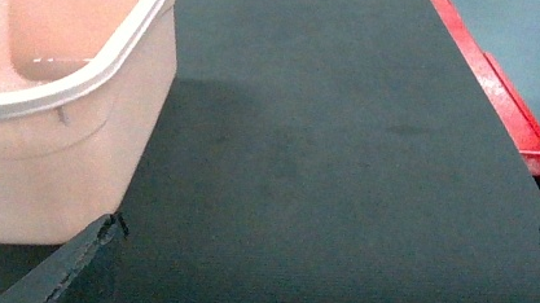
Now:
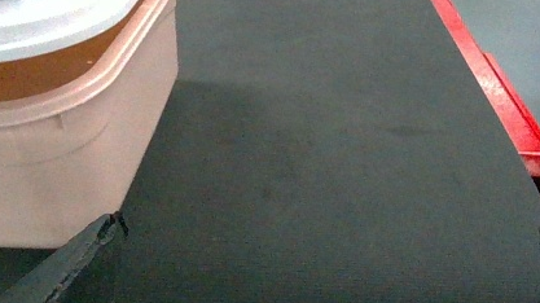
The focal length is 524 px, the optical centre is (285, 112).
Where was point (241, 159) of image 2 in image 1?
[241, 158]
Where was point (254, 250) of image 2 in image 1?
[254, 248]
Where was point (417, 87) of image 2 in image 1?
[417, 86]
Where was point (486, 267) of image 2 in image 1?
[487, 266]
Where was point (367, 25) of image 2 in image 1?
[367, 25]
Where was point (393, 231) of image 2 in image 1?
[393, 229]
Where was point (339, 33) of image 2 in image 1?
[339, 32]
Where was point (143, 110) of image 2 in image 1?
[142, 108]
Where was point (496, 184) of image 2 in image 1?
[497, 183]
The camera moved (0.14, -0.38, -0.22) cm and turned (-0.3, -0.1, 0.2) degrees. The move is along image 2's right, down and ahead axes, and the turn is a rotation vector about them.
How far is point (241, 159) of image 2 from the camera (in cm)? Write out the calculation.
Same point in image 1: (241, 158)
Lens distortion: small
Without the rotation = (241, 158) rotated by (0.3, 0.1, -0.2) degrees = (242, 155)
Disparity in y = 155 − 159 = -4 px, too small to triangulate
Estimated depth ≈ 48.3 cm
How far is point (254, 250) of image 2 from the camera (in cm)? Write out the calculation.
Same point in image 1: (254, 248)
Lens distortion: small
Without the rotation = (254, 248) rotated by (0.3, 0.1, -0.2) degrees = (255, 245)
Disparity in y = 245 − 250 = -5 px, too small to triangulate
Estimated depth ≈ 39.5 cm
